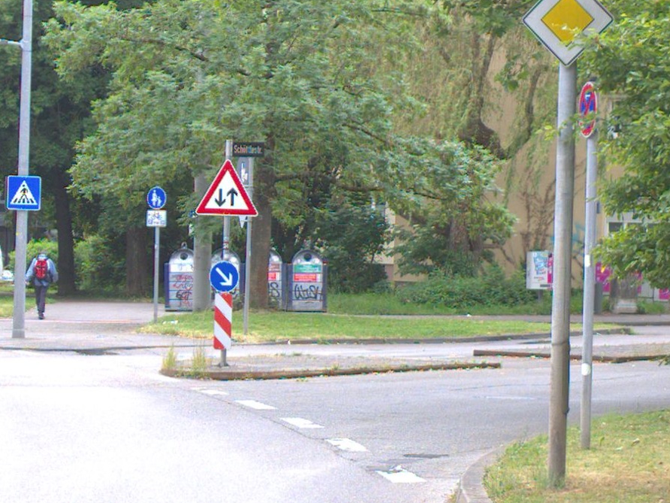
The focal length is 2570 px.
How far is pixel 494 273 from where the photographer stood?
73.1m

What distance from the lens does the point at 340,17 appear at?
172 ft

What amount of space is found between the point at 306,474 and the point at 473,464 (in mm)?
1607

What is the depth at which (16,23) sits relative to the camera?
78.1m

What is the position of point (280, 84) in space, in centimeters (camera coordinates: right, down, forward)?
(-107, -327, 5081)

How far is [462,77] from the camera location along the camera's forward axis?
6629 cm

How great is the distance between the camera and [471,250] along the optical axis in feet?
240

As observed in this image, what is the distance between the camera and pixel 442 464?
66.3 ft

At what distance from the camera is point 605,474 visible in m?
17.4

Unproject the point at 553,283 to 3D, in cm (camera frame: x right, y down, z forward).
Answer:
(592, 86, 7031)

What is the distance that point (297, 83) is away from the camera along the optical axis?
166 feet

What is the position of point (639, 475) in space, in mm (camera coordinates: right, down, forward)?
(2027, 1482, 17221)

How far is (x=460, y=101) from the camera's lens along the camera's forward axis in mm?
66166

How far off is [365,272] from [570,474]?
61.9m

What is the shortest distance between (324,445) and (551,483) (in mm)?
5550
